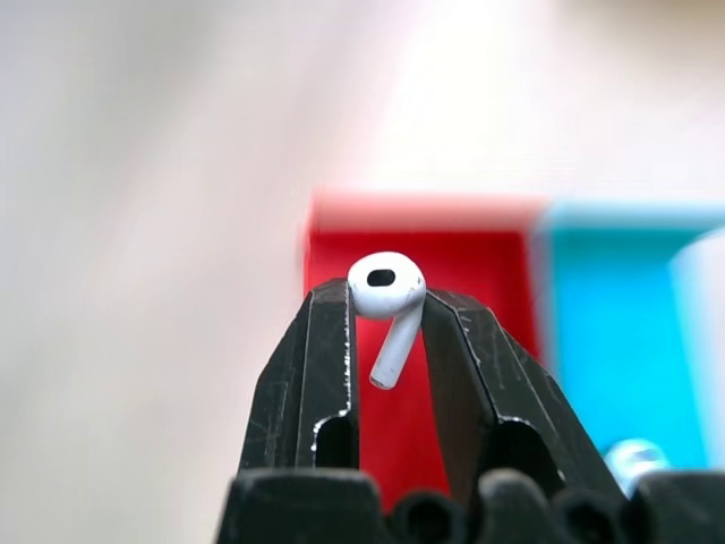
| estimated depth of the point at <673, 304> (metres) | 0.162 |
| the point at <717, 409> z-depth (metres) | 0.156 |
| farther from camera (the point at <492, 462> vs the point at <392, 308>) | point at <392, 308> |
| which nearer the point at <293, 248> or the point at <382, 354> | point at <382, 354> |
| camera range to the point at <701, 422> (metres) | 0.155 |
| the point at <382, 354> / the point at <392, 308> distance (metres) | 0.019 |
